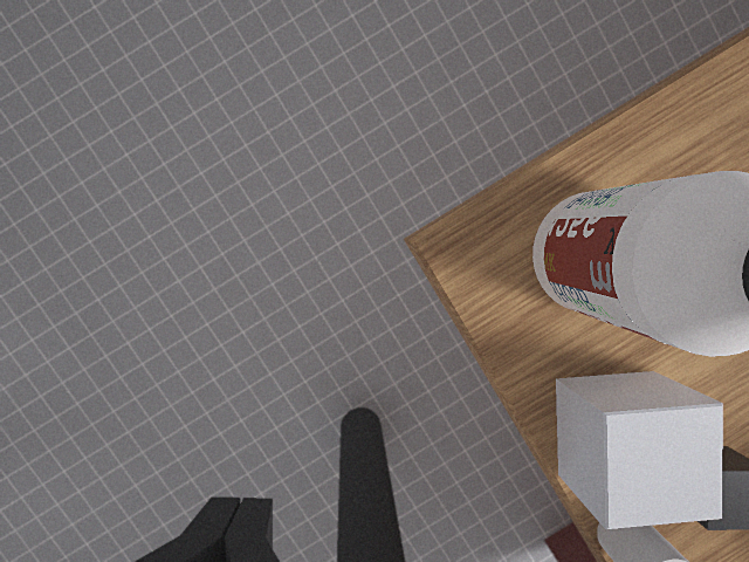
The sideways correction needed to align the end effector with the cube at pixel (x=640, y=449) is 0.148m right.
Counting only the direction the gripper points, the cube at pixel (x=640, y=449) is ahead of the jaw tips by 0.076m.
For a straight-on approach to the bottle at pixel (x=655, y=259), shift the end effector 0.125m right and 0.075m up.
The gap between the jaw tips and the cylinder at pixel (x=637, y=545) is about 0.201m.
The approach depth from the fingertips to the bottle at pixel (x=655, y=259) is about 0.031m.
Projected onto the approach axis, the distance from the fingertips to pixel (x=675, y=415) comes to 0.077m.
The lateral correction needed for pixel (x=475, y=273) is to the right.
